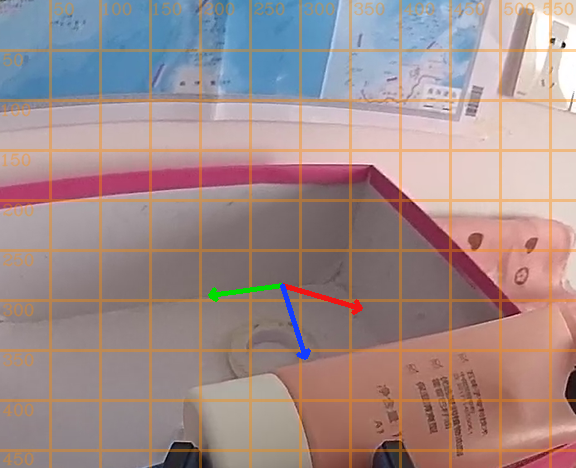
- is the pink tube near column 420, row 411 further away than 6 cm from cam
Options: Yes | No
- Yes
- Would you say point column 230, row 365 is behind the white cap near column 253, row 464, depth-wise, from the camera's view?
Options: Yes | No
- Yes
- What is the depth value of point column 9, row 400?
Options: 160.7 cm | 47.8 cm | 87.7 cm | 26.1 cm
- 26.1 cm
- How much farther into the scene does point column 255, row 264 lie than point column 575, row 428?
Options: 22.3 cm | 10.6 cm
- 22.3 cm
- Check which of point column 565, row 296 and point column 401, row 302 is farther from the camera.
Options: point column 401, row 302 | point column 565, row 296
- point column 565, row 296
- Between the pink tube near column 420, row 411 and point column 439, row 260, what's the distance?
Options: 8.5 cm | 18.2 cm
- 18.2 cm
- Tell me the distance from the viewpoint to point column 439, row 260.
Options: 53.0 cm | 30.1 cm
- 30.1 cm
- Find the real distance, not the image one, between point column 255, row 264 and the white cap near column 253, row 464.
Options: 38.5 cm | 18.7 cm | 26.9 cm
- 26.9 cm
